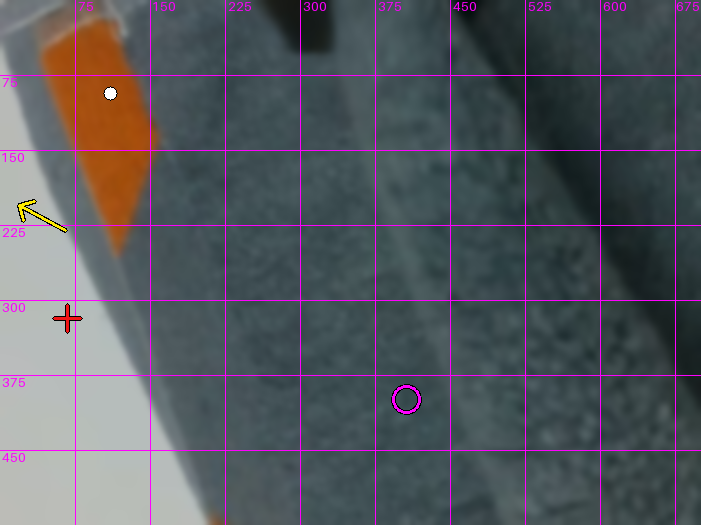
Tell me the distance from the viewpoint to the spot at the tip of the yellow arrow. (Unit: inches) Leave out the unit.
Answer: 9.0
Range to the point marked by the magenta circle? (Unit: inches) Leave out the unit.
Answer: 8.0
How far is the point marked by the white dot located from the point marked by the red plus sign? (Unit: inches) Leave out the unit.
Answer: 2.0
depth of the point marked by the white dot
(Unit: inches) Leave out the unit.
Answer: 8.6
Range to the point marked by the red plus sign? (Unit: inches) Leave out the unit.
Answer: 8.9
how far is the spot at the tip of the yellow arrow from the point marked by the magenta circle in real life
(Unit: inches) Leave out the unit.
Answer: 3.8
